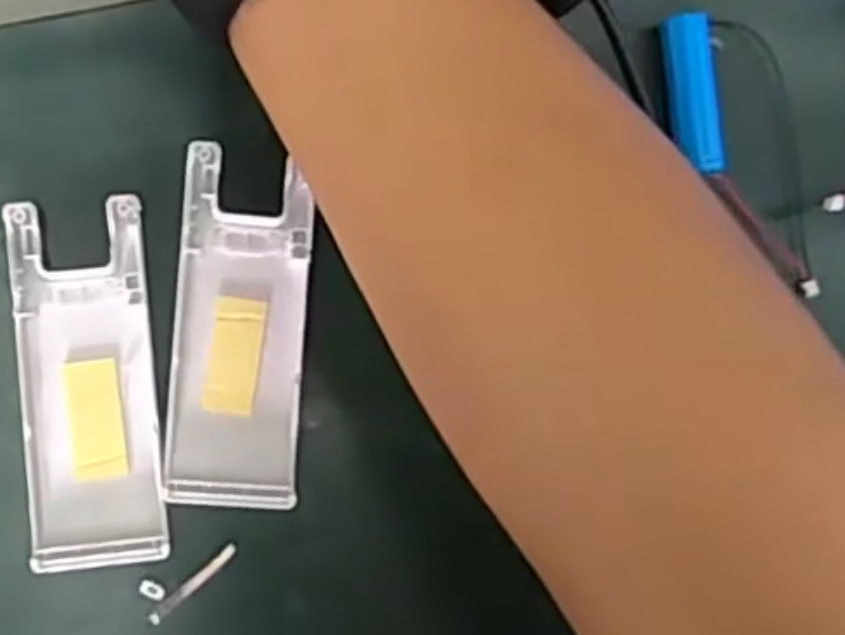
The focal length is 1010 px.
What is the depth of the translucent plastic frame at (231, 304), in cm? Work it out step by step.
Edges: (215, 140), (192, 504)
True size ≈ 10.7 cm
Size in the image = √((215 - 192)² + (504 - 140)²) = 365 px
Distance from the camera = focal length × true size / size in the image = 1010 × 10.7 / 365 = 29.6 cm
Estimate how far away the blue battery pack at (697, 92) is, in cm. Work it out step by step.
Edges: (684, 12), (702, 173)
True size ≈ 5.1 cm
Size in the image = √((702 - 684)² + (173 - 12)²) = 162 px
Distance from the camera = focal length × true size / size in the image = 1010 × 5.1 / 162 = 31.8 cm
